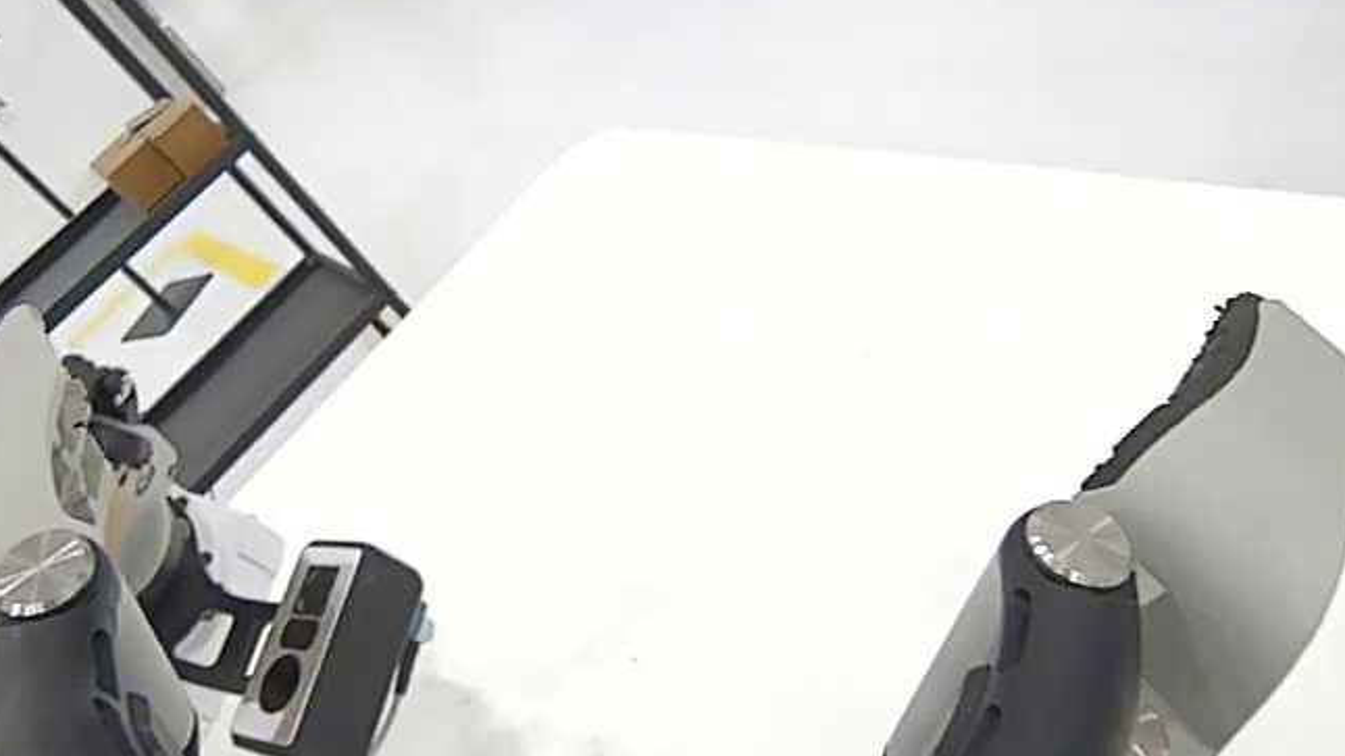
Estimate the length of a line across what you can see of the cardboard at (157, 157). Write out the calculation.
Physical span ~ 17.4 cm
Edges: (118, 192), (207, 113)
Span in the image = sqrt((207 - 118)**2 + (192 - 113)**2) = 119 px
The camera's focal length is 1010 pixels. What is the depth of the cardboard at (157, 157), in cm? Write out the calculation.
Distance = focal length * physical span / span in the image = 1010 * 17.4 / 119 = 147.7 cm
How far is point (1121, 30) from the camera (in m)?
1.644
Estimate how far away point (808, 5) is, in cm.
230.3
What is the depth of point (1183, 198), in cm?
44.5
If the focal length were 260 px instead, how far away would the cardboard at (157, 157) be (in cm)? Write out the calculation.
Distance = focal length * physical span / span in the image = 260 * 17.4 / 119 = 38.0 cm
